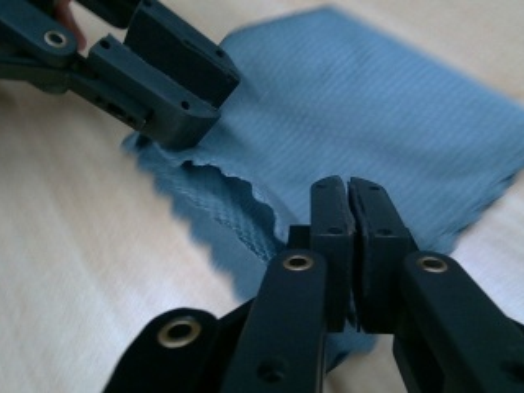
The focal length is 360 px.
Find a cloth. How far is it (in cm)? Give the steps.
Pixel: (379, 113)
Endpoints: (218, 264), (427, 55)
Size in pixels = sqrt((427 - 218)**2 + (264 - 55)**2) = 296 px
Physical size ~ 11.1 cm
Distance from the camera = focal length * physical size / size in pixels = 360 * 11.1 / 296 = 13.5 cm
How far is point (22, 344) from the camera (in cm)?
11.7
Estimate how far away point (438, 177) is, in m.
0.116
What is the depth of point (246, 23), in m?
0.191
